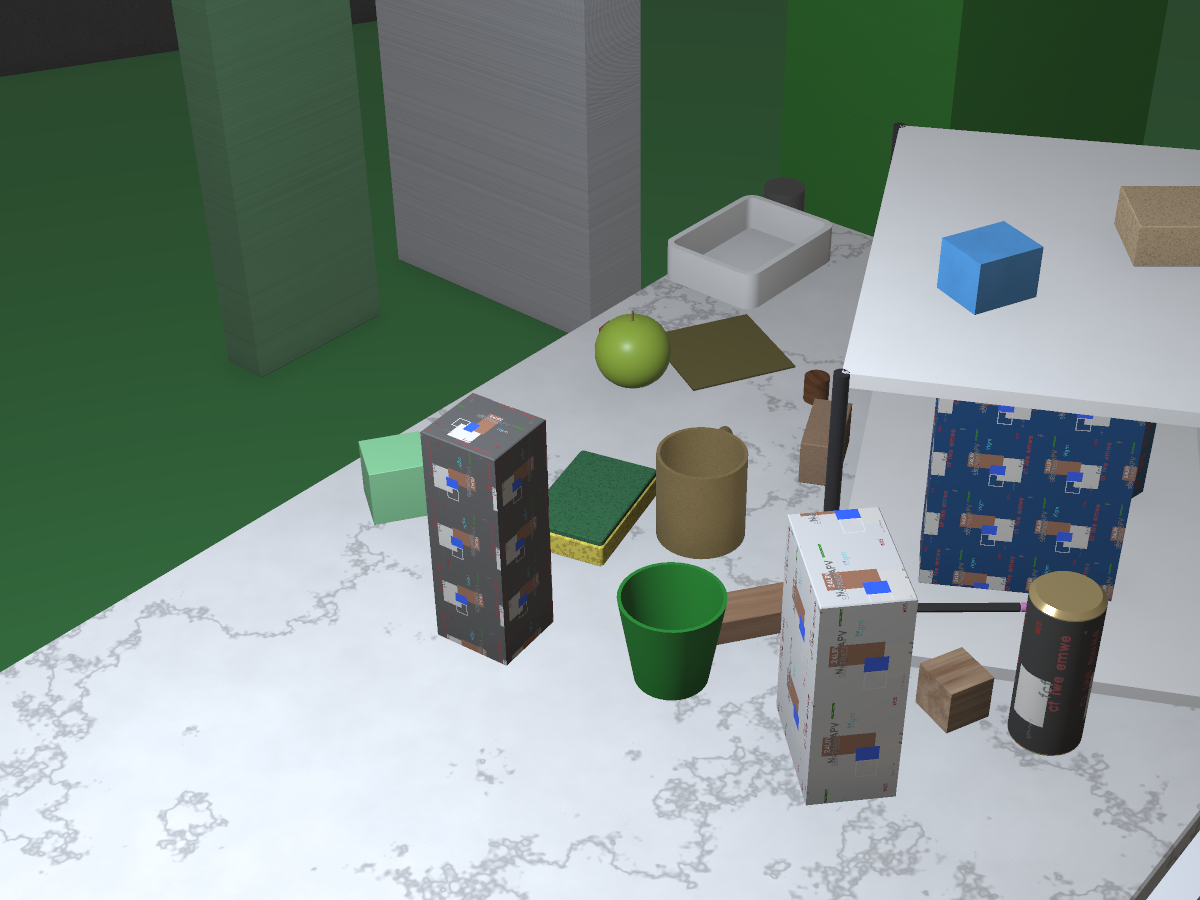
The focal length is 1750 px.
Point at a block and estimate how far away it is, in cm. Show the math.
Position in the image: (989, 267)
Endpoints: (937, 282), (1042, 253)
Apparent size = sqrt((1042 - 937)**2 + (282 - 253)**2) = 109 px
Physical size ~ 7.8 cm
Depth = focal length * physical size / apparent size = 1750 * 7.8 / 109 = 125.2 cm
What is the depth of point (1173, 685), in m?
1.300
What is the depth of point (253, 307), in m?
2.789
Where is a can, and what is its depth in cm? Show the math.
Position in the image: (1056, 662)
Endpoints: (1018, 656), (1094, 670)
Apparent size = sqrt((1094 - 1018)**2 + (670 - 656)**2) = 77 px
Physical size ~ 5.2 cm
Depth = focal length * physical size / apparent size = 1750 * 5.2 / 77 = 118.2 cm
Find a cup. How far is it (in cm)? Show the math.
Position in the image: (671, 607)
Endpoints: (648, 694), (680, 563)
Apparent size = sqrt((680 - 648)**2 + (694 - 563)**2) = 135 px
Physical size ~ 10.1 cm
Depth = focal length * physical size / apparent size = 1750 * 10.1 / 135 = 130.9 cm
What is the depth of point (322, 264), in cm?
287.2
